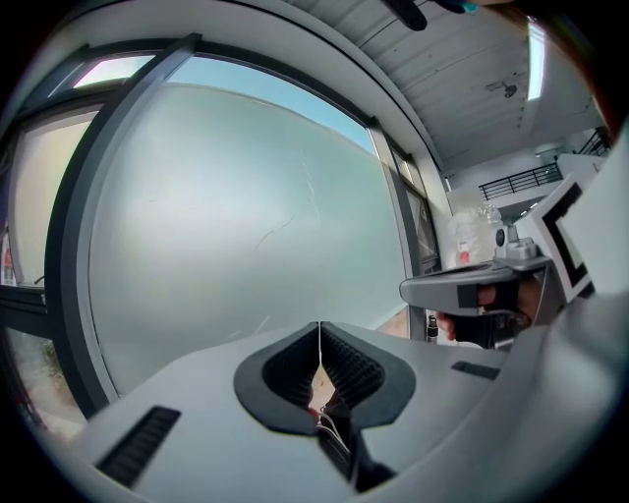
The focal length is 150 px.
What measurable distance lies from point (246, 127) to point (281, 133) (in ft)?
0.548

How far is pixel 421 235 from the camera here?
1390 mm

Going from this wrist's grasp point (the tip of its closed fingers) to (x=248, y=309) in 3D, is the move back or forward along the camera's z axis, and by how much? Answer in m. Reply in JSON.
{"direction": "forward", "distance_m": 0.292}

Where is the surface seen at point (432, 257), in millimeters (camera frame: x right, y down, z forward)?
(1294, 89, 1383)

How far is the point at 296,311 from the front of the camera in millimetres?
488

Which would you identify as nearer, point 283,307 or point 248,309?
point 248,309

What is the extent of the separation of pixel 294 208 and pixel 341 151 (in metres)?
0.581

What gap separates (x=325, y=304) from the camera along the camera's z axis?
56.5 centimetres

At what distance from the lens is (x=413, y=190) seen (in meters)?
1.354

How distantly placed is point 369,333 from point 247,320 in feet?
1.383

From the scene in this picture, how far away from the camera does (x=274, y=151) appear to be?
546 mm

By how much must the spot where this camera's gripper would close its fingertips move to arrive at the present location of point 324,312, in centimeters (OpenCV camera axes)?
(3.0, 19.5, 44.6)

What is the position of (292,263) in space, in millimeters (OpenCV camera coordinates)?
(-79, 49, 513)

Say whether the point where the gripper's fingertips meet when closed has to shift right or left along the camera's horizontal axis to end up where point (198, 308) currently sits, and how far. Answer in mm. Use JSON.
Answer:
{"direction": "left", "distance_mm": 322}

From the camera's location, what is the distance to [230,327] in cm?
36.2

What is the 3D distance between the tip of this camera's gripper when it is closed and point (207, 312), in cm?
39.4

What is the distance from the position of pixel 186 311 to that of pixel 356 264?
0.682m

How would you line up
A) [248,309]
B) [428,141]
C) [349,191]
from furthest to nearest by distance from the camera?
[428,141], [349,191], [248,309]

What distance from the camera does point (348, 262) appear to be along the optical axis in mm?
677

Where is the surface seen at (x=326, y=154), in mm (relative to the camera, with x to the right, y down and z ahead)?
(64, -522, 732)

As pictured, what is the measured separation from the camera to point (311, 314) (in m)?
0.519

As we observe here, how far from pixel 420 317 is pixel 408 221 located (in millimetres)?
753

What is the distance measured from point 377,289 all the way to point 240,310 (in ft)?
2.293

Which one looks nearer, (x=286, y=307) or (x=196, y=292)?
(x=196, y=292)

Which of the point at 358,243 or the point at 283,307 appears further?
the point at 358,243

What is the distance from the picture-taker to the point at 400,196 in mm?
1064

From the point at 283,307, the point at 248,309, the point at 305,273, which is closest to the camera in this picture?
the point at 248,309
